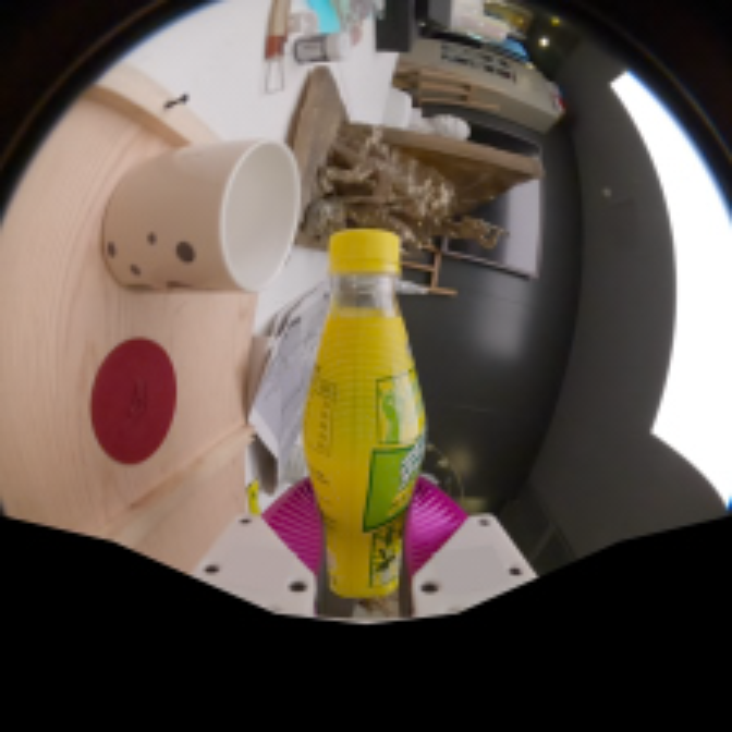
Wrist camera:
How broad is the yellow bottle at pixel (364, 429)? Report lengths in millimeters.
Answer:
45
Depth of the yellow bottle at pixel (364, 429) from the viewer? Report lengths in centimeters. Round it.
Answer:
10
